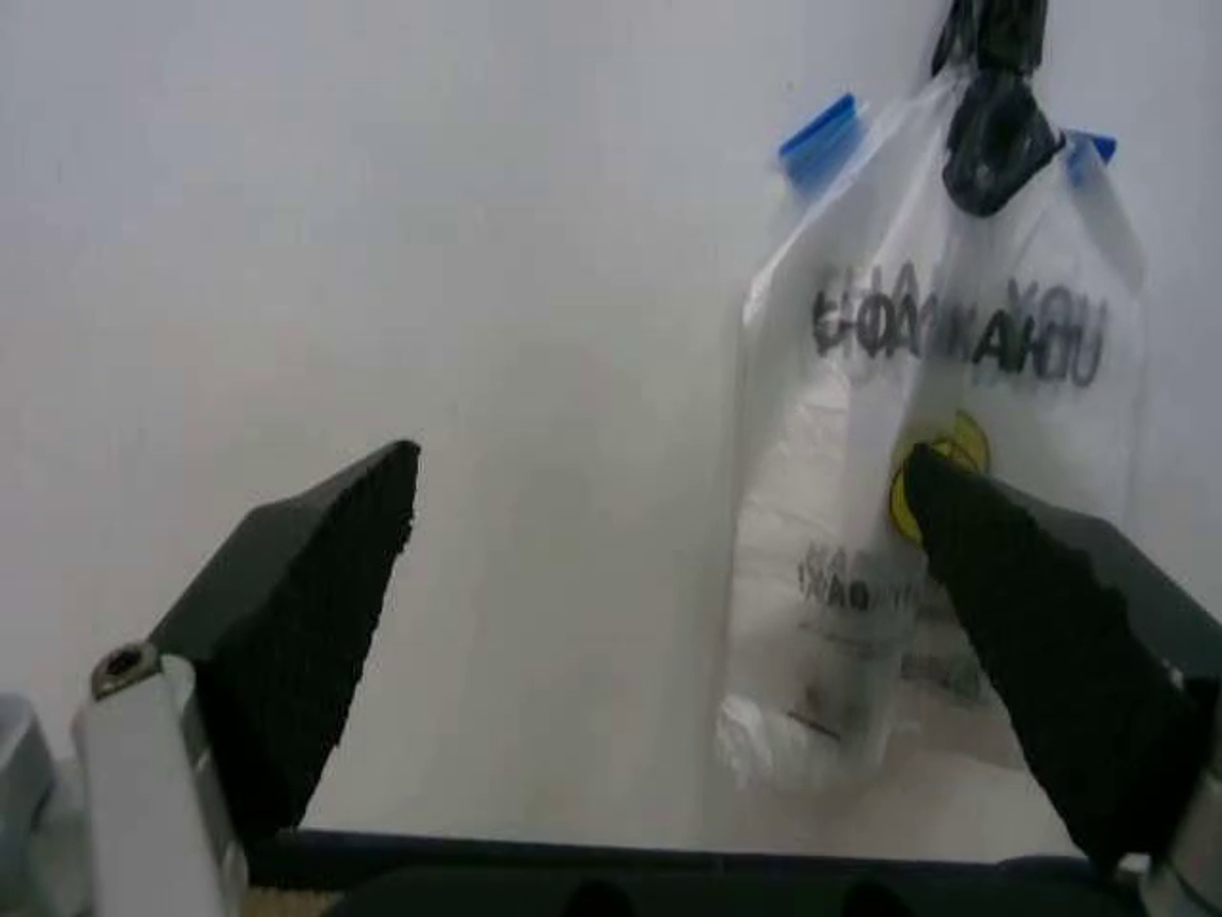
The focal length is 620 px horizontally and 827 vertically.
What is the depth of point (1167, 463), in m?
0.499
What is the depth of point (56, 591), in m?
0.499
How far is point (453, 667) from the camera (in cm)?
52.5
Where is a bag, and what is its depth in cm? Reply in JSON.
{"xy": [909, 319], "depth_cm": 41.1}
